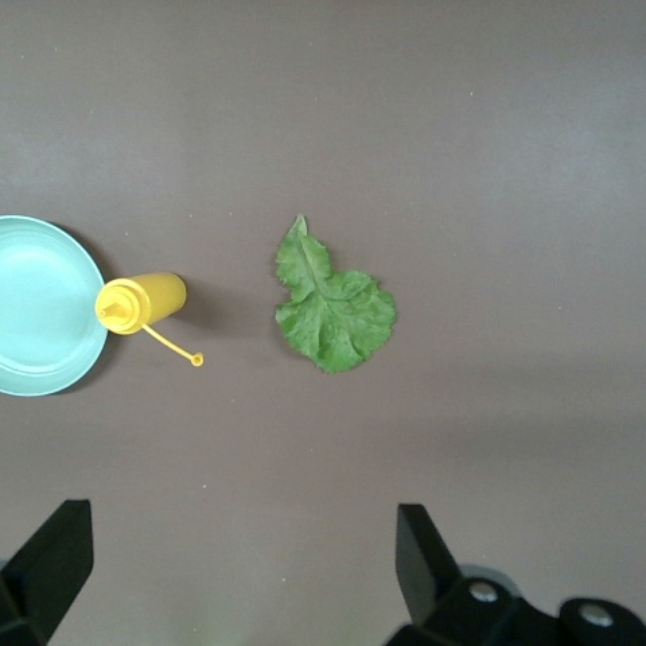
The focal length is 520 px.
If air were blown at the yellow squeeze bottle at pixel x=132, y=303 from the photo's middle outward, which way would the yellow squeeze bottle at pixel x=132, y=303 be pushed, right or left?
Left.
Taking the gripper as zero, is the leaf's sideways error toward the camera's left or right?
Right.
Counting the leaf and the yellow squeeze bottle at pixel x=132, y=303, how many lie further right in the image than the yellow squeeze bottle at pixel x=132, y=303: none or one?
One.
